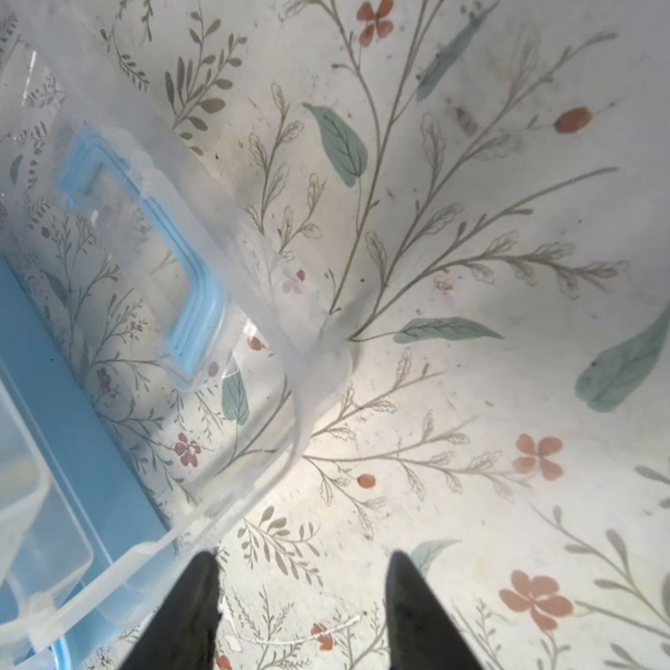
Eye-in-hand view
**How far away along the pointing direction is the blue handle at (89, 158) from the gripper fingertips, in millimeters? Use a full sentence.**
The approach depth from the fingertips to the blue handle at (89, 158) is about 187 millimeters.

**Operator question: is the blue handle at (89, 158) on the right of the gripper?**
no

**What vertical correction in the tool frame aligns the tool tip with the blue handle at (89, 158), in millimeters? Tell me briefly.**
Move 64 millimeters up.

